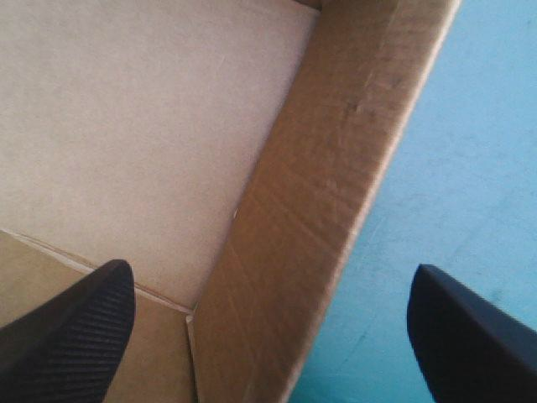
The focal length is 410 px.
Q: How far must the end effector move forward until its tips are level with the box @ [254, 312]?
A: about 20 millimeters
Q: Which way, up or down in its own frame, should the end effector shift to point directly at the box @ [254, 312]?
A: down
